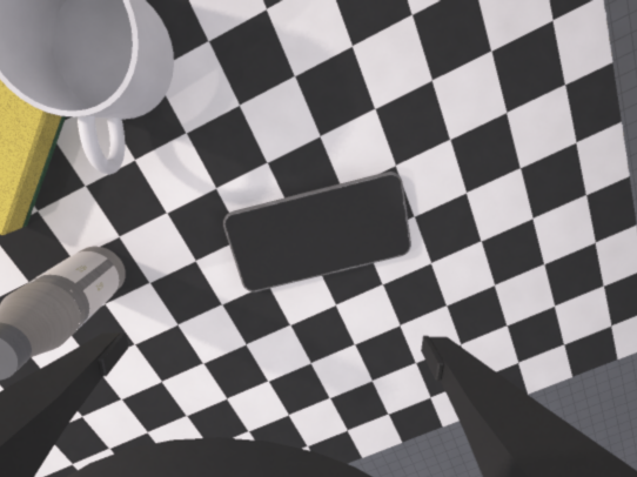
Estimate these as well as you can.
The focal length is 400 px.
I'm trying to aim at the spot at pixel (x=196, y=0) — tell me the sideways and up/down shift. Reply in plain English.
The in-plane displacement between the gripper axis and the spot at pixel (x=196, y=0) amounts to 6.8 cm to the left and 14.6 cm up.
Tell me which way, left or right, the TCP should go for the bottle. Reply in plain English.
The lateral correction needed for the bottle is to the left.
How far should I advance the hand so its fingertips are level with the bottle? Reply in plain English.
Looking down the gripper's axis, the fingertips are behind the bottle by 10.4 cm.
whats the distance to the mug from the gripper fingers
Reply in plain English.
The distance from the fingertips to the mug is 28.3 cm.
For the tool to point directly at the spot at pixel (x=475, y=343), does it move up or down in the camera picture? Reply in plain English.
In the camera picture, the jaws need to travel toward the spot at pixel (x=475, y=343) by going down.
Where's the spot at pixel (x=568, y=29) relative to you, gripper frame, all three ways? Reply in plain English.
To land the fingertips on the spot at pixel (x=568, y=29), translate the gripper 20.6 cm to the right, 13.0 cm up and 23.7 cm forward.
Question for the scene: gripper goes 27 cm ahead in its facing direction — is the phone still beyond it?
Nope
